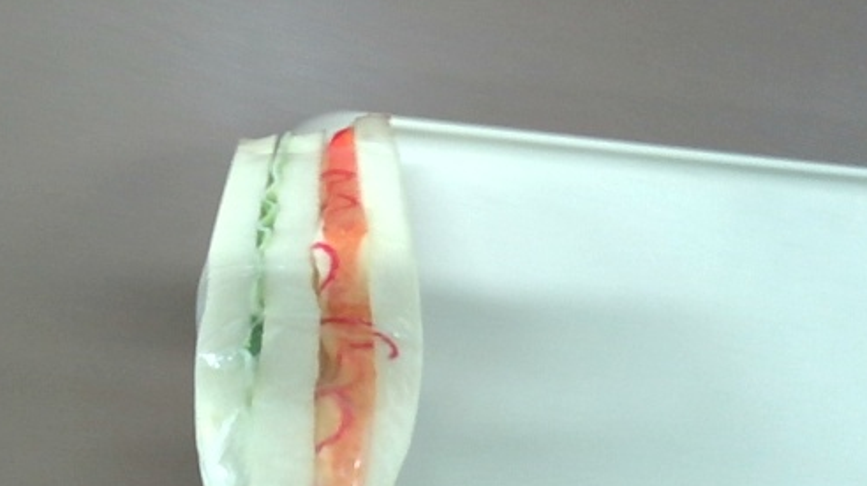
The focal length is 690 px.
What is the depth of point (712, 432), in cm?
29.2
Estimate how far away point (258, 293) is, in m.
0.140
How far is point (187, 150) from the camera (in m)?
0.265
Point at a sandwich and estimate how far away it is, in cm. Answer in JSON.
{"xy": [309, 418], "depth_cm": 12.6}
